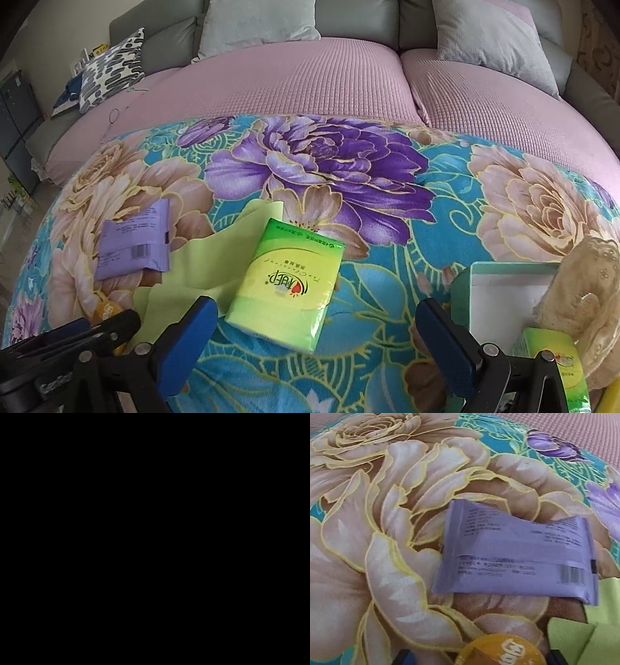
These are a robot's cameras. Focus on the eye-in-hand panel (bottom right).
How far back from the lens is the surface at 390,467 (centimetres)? 18.8
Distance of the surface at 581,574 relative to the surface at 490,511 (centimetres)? 6.6
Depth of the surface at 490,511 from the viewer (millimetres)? 131
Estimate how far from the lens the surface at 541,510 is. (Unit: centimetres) 16.8
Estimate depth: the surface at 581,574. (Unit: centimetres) 11.7
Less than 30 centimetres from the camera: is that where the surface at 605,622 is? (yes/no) Yes
